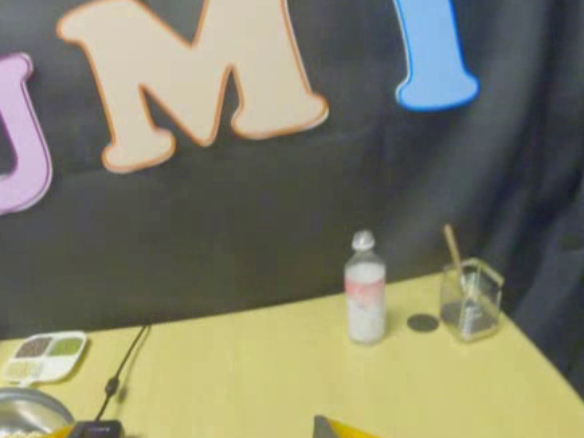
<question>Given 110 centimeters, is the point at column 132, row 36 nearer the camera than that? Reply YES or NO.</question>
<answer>YES</answer>
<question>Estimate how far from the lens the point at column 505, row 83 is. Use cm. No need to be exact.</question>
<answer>70 centimeters</answer>
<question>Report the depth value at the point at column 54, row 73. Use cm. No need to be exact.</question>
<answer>58 centimeters</answer>
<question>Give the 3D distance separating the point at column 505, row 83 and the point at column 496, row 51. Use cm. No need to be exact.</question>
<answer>7 centimeters</answer>
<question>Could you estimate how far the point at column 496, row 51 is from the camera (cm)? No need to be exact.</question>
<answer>67 centimeters</answer>
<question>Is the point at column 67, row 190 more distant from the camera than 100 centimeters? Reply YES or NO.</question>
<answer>NO</answer>
